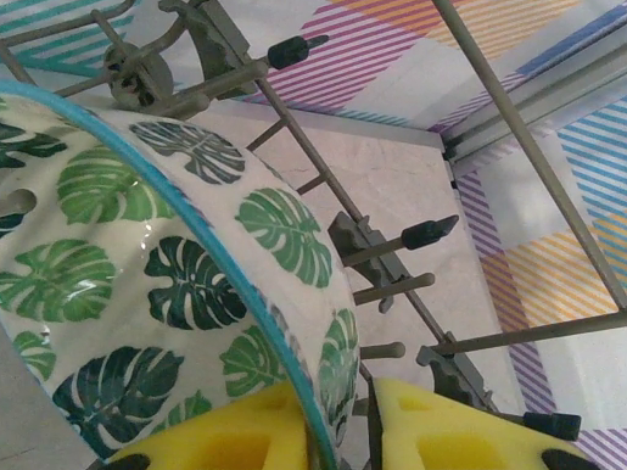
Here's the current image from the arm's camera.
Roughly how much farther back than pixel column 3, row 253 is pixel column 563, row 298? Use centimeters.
29.6
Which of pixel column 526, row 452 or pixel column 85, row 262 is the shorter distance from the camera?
pixel column 526, row 452
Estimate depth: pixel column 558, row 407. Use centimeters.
43.6
